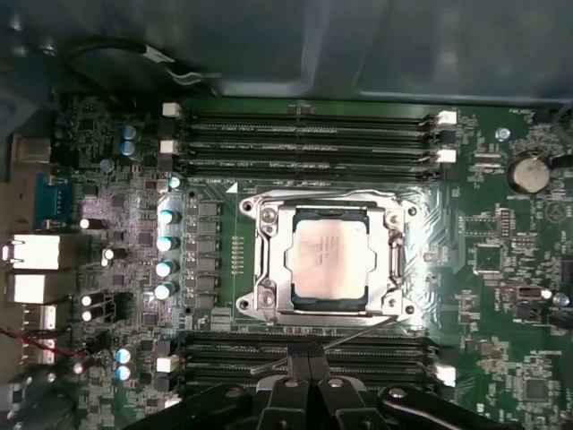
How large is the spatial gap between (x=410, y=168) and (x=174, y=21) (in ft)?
0.461

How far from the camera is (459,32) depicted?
137mm

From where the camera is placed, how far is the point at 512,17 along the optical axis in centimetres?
12.6

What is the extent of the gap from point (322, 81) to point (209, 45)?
62mm

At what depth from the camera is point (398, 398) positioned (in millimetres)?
105

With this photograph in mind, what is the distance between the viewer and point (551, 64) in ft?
0.521

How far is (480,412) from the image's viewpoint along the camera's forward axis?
201 mm

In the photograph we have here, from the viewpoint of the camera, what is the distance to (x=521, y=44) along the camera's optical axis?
14.4 centimetres

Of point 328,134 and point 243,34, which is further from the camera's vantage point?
point 328,134

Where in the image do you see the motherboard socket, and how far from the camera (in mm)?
[328, 208], 197 mm

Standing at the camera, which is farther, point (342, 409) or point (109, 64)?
point (109, 64)

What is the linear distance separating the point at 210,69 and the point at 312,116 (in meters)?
0.060

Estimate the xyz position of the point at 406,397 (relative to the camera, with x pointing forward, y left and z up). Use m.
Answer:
(0.105, -0.036, -0.053)

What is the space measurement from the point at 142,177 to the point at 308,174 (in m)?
0.095

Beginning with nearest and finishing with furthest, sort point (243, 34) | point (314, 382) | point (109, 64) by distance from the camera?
point (314, 382) < point (243, 34) < point (109, 64)

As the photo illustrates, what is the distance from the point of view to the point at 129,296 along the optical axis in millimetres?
201

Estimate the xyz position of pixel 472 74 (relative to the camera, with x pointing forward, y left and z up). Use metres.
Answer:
(0.172, -0.092, 0.070)

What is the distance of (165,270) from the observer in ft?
0.635

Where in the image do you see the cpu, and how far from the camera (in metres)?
(328, 263), 0.194 metres
